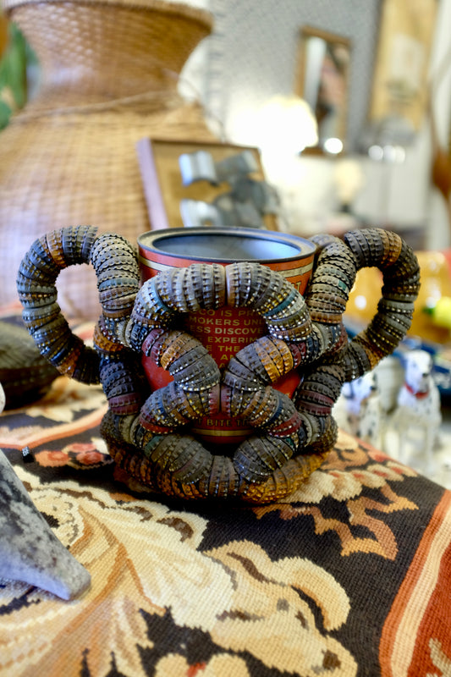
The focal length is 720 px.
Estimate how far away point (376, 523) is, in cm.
56.6
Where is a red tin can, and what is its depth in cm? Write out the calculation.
Position in the image: (226, 318)
Opposite edges: (219, 443), (228, 227)
Size in pixels = √((228 - 219)² + (443 - 227)²) = 216 px
Physical size ≈ 16.6 cm
Depth = focal length × physical size / size in pixels = 720 × 16.6 / 216 = 55.3 cm
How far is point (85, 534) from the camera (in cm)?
52.9
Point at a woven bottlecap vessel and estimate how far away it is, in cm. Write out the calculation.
Position in the image: (220, 348)
Opposite edges: (37, 344), (396, 344)
Size in pixels = 396 - 37 = 359 px
Physical size ≈ 26.8 cm
Depth = focal length × physical size / size in pixels = 720 × 26.8 / 359 = 53.7 cm
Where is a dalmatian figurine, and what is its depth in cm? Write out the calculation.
Position in the image: (417, 409)
Opposite edges: (418, 349), (428, 470)
Size in pixels = √((428 - 418)² + (470 - 349)²) = 121 px
Physical size ≈ 14.0 cm
Depth = focal length × physical size / size in pixels = 720 × 14.0 / 121 = 83.3 cm
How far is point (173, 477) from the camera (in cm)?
54.0
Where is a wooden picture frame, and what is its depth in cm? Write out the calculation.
Position in the image: (172, 178)
Opposite edges: (141, 177), (266, 184)
Size in pixels = √((266 - 141)² + (184 - 177)²) = 125 px
Physical size ≈ 16.1 cm
Depth = focal length × physical size / size in pixels = 720 × 16.1 / 125 = 92.7 cm
